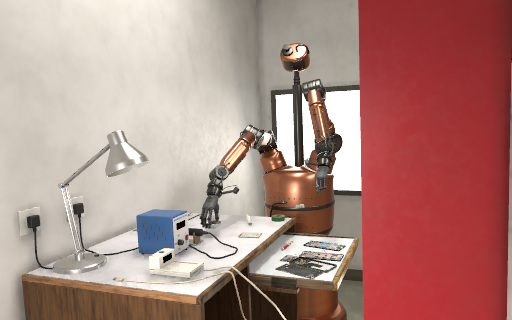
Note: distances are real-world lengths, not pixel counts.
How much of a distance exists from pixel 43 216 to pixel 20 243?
0.119 metres

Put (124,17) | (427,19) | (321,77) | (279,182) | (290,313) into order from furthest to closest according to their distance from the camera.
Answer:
(321,77) → (279,182) → (290,313) → (124,17) → (427,19)

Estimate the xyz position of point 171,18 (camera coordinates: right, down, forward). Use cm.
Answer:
(-44.5, -74.6, 223.6)

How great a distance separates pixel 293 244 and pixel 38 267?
0.972m

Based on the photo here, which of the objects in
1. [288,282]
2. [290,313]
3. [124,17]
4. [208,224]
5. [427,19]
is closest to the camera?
[427,19]

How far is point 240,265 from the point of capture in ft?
4.533

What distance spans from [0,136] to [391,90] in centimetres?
116.8

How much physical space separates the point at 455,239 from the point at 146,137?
4.950ft

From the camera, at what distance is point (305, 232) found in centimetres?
216.2

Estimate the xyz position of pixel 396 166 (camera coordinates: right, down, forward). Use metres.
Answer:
(0.300, 0.014, 0.906)

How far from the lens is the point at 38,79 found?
57.34 inches

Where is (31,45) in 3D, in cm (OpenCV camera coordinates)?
(-75.7, -38.6, 143.1)

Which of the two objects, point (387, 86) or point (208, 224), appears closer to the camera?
point (387, 86)

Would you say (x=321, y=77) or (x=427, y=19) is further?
(x=321, y=77)

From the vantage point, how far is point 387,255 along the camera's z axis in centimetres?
93.3

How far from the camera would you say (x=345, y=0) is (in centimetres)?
314.7

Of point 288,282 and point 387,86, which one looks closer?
point 387,86

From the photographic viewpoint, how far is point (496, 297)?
0.863 m

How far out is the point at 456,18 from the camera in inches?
32.92

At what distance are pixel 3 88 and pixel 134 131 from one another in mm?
662

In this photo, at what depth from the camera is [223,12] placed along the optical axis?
9.276 ft

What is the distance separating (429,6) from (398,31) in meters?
0.073

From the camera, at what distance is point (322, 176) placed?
1783 mm
